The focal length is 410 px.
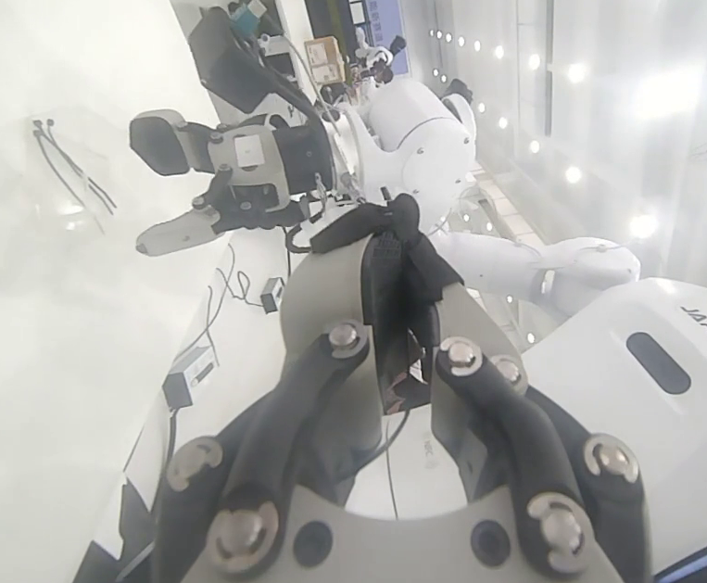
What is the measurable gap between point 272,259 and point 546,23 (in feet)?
16.95

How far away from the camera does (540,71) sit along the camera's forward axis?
5365 millimetres

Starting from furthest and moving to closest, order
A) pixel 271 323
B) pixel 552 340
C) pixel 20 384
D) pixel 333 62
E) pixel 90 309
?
pixel 271 323
pixel 333 62
pixel 552 340
pixel 90 309
pixel 20 384

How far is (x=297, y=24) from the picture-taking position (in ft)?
6.60

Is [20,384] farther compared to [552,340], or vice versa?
[552,340]

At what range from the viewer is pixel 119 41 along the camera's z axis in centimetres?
49.4

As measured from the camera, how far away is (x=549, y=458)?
69mm

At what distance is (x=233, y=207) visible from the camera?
33.3 cm

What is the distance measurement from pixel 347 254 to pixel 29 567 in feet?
1.09

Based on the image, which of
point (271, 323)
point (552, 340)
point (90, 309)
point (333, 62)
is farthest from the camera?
point (271, 323)

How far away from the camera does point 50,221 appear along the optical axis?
37.0 cm

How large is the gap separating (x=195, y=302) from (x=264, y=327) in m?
2.10

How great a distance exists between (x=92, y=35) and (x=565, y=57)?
6.12 metres

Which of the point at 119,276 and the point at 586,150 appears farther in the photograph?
the point at 586,150

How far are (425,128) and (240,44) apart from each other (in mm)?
157

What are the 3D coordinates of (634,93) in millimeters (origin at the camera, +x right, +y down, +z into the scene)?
(3102, -2196, 3944)

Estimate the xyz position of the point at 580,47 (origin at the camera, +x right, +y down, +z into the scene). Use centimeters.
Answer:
(286.4, -308.3, 454.2)

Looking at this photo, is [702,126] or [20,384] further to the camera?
[702,126]

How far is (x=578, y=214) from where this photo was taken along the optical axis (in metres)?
5.25

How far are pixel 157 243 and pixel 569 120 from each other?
6103mm

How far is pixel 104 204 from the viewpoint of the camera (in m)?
0.43

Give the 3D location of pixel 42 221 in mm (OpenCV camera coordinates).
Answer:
(-240, -60, 362)

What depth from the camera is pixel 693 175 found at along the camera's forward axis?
138.25 inches
